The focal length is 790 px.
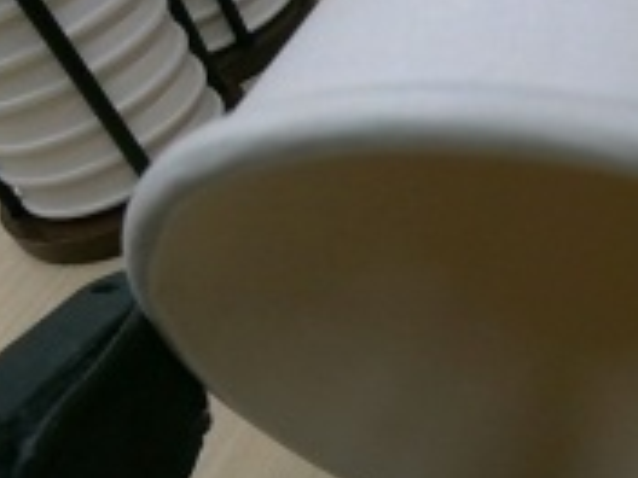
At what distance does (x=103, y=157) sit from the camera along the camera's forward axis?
0.946 ft

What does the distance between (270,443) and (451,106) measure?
18.0cm

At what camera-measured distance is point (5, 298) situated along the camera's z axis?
312 millimetres

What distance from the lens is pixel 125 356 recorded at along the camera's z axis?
80mm

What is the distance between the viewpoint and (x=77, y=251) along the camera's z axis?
0.30 meters

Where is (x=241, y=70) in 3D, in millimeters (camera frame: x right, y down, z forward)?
(-32, -74, 357)

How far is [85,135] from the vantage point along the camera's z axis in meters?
0.28

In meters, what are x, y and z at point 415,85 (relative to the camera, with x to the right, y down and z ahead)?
(0.006, -0.010, 0.050)

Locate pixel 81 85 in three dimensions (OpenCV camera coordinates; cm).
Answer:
(-7.2, -4.8, 26.6)

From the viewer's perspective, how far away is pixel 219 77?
326 mm

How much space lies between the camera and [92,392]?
0.249 feet

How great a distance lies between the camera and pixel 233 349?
81mm

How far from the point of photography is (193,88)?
0.996 ft
